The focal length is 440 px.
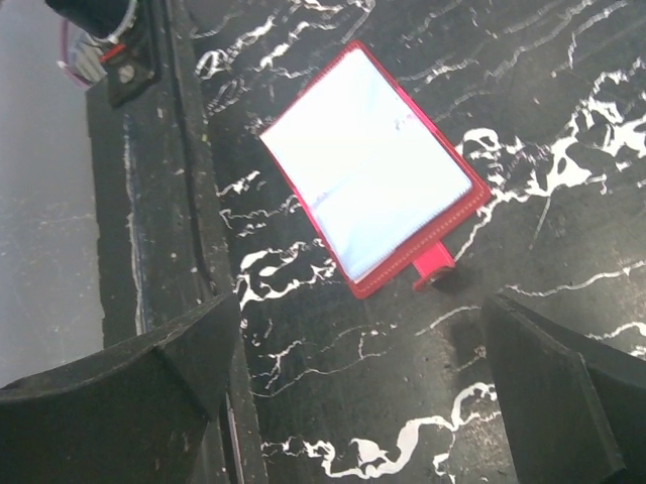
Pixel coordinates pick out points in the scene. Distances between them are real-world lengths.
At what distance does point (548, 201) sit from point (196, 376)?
0.655 feet

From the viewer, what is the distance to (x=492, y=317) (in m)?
0.13

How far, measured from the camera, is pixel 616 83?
0.724 feet

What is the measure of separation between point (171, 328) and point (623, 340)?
20.2 cm

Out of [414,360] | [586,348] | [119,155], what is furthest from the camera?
[119,155]

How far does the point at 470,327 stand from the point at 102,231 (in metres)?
0.36

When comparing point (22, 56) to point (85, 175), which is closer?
point (85, 175)

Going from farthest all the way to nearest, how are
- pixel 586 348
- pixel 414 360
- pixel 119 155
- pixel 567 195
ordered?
1. pixel 119 155
2. pixel 414 360
3. pixel 567 195
4. pixel 586 348

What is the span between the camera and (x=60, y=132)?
53.2 centimetres

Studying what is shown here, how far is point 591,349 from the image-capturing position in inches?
3.27

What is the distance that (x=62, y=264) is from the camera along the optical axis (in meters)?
0.47

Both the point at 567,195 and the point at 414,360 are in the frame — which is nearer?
the point at 567,195

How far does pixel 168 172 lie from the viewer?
41.6cm

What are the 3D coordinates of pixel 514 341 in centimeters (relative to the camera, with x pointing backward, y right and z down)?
(-11.0, 5.0, 2.6)

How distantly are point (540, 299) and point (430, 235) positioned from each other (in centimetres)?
7.1

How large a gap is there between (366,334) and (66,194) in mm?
393

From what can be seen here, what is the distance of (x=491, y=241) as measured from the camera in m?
0.24

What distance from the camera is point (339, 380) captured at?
0.28 meters

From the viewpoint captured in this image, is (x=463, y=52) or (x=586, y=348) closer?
(x=586, y=348)

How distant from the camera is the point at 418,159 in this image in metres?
0.27

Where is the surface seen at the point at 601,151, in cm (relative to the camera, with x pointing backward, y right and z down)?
(-21.8, 14.8, -4.8)

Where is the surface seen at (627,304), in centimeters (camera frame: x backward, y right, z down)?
(-19.9, 14.9, 3.0)

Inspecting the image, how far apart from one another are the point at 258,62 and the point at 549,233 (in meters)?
0.27
